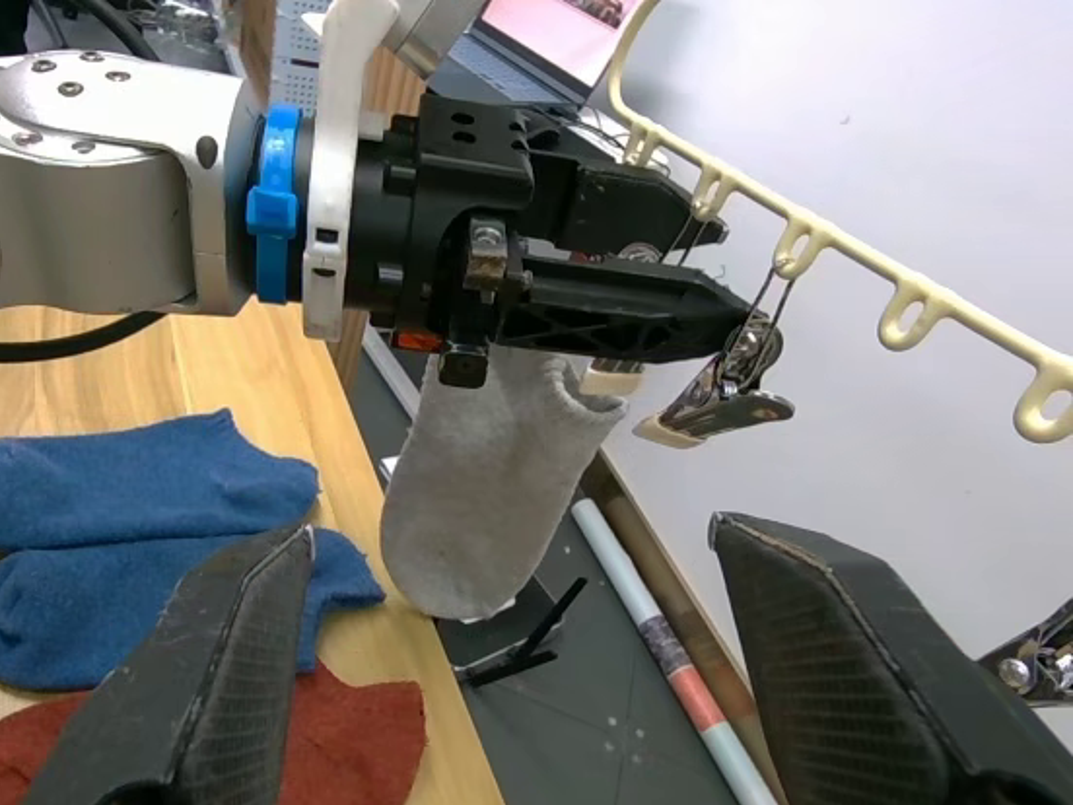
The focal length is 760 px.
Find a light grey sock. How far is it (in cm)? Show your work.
Position in the image: (496, 455)
Opposite edges: (409, 436), (557, 522)
Apparent size = sqrt((557 - 409)^2 + (522 - 436)^2) = 171 px
Real size ≈ 6.8 cm
Depth = focal length * real size / apparent size = 760 * 6.8 / 171 = 30.2 cm
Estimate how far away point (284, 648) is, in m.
0.090
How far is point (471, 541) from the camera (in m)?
0.323
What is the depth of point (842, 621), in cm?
7.3
